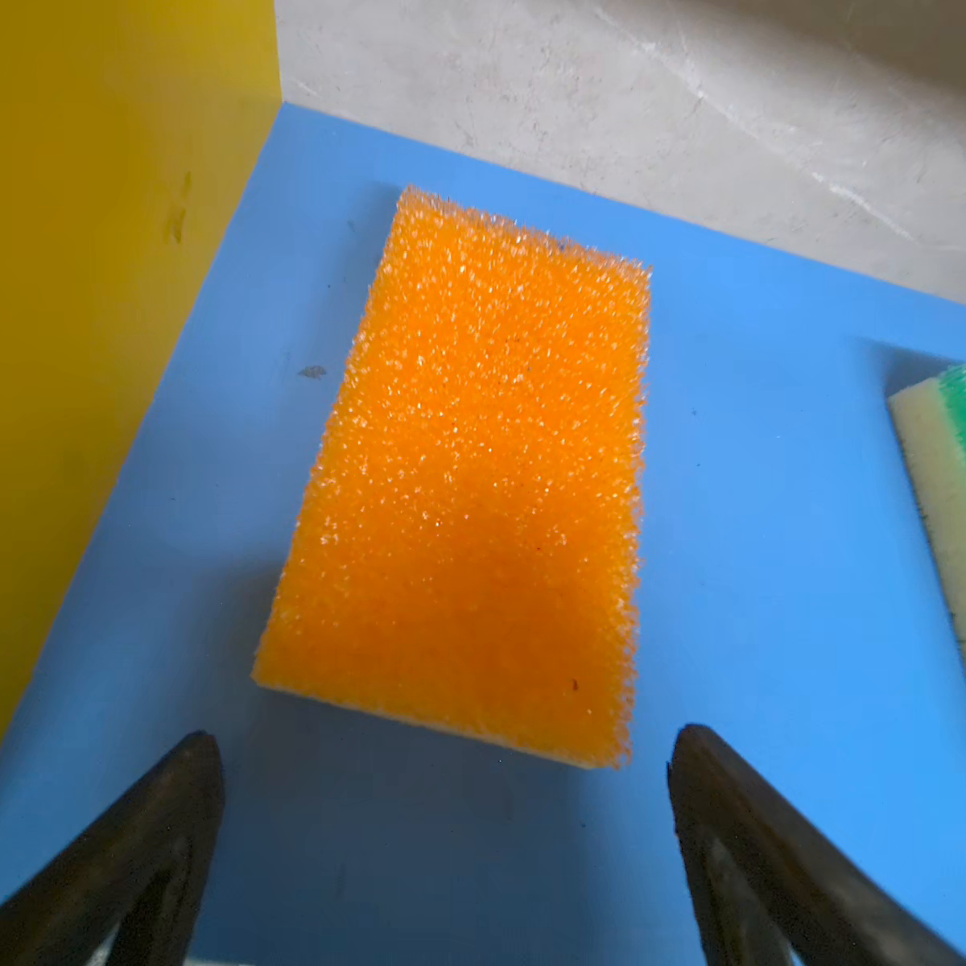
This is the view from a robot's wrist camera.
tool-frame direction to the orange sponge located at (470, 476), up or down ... up
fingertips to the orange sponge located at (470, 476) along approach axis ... 0.037 m
